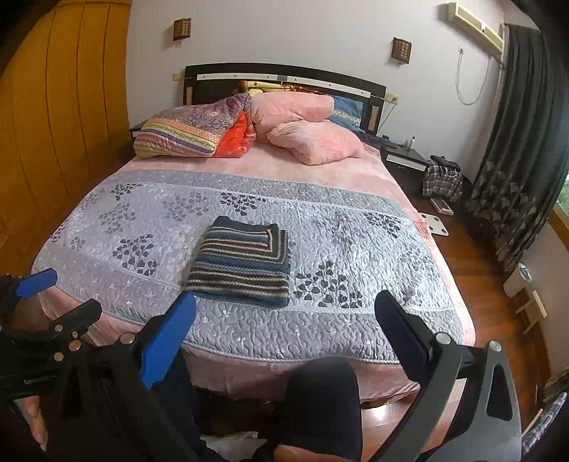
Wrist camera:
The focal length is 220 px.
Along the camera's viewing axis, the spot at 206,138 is one hundred twenty-eight centimetres out.
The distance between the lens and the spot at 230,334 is sixty-four centimetres.
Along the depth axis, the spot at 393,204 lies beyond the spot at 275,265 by fifty centimetres.
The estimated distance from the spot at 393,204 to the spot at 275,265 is ninety-four centimetres.
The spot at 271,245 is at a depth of eighty-six centimetres.
